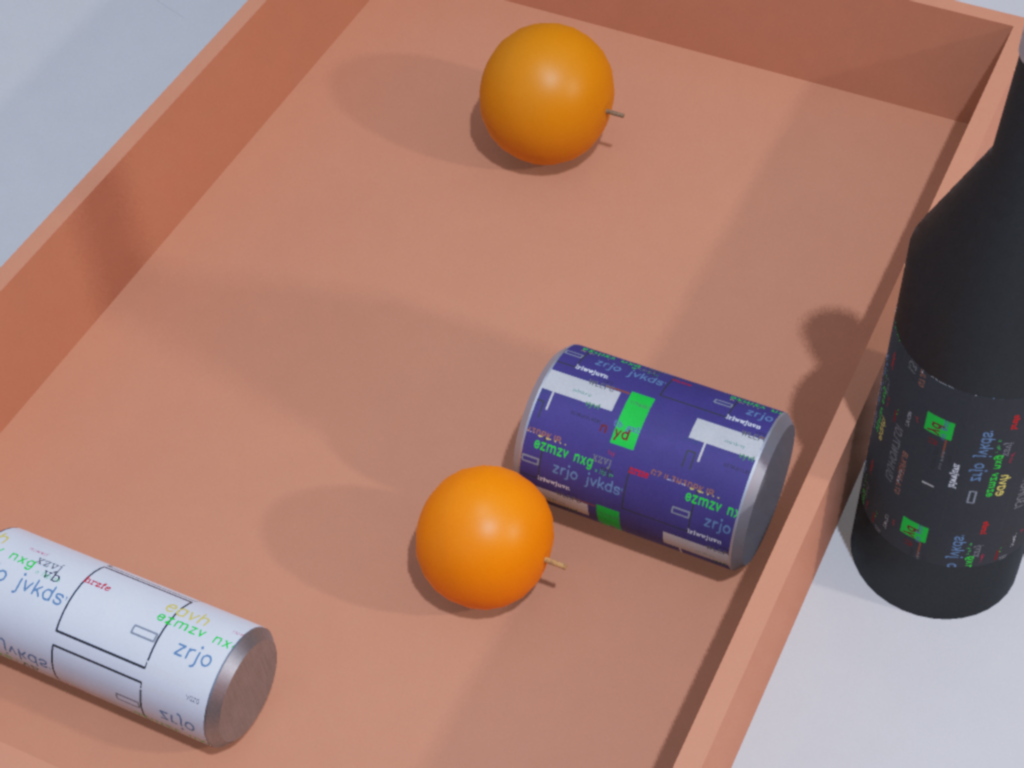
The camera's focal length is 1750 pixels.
nearer the camera? pixel (979, 68) or pixel (188, 579)
pixel (188, 579)
What's the distance to pixel (111, 464) from the camera position? Report lengths in cm.
84.5
Depth estimate for pixel (709, 430), please. Report lengths in cm.
75.4
Taking 40 cm as the threshold, is pixel (357, 167) beyond it from the camera? True or false?
True.
How far does the camera sit from the can seen at (132, 640)? Report lengths in cm.
71.8
Find the depth of pixel (49, 607). Report lengths in cm.
73.1
Give me the range from the camera to pixel (759, 80). Report lengths in cm.
102.2
